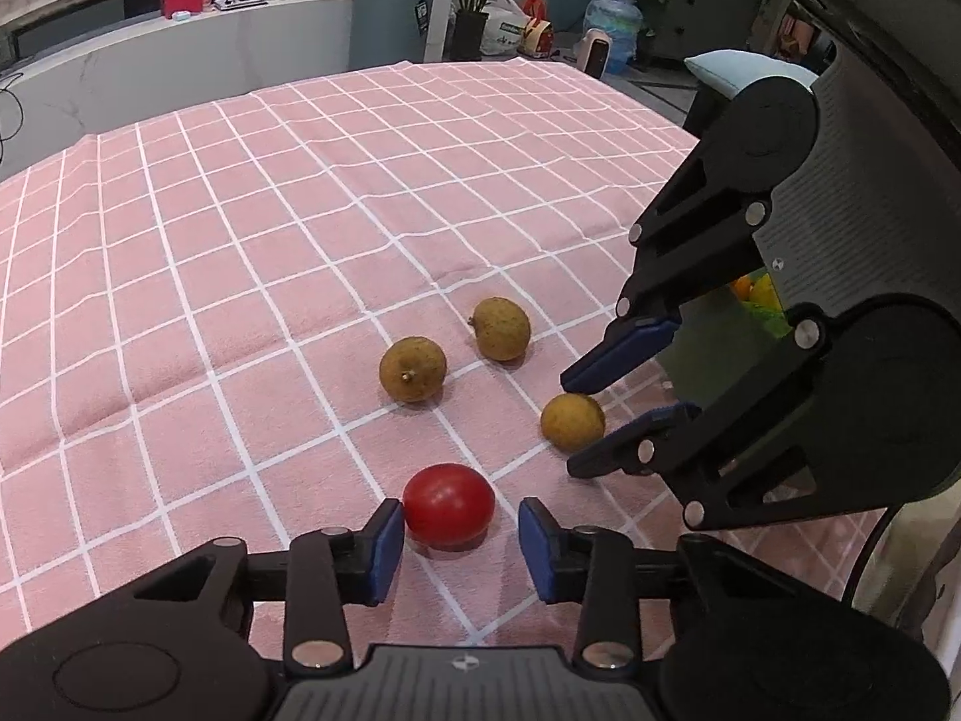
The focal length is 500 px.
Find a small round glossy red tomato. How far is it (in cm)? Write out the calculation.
Location: (448, 507)
Edges: (449, 463), (449, 551)
Span in the image = 551 - 463 = 88 px
True span: about 3.0 cm
Depth = focal length * true span / span in the image = 500 * 3.0 / 88 = 17.0 cm
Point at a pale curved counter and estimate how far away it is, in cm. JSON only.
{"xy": [182, 62], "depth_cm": 104.9}
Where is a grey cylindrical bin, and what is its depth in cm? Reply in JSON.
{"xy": [390, 20], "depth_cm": 116.2}
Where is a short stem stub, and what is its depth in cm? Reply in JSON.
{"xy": [405, 377], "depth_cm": 19.0}
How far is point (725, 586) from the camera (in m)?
0.084
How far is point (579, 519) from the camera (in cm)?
18.6
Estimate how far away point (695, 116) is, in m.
0.644
